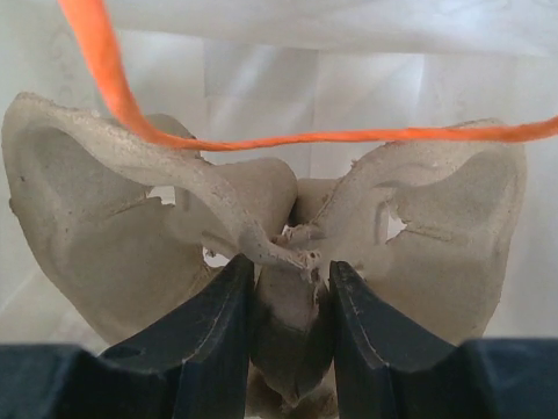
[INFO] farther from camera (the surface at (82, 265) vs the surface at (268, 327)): surface at (82, 265)
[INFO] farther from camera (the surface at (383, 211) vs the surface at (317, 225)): surface at (383, 211)
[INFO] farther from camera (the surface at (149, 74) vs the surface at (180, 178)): surface at (149, 74)
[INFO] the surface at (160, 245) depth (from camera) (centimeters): 17.7
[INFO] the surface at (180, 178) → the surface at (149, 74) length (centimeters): 20.5
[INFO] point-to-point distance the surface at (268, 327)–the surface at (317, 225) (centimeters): 3.1
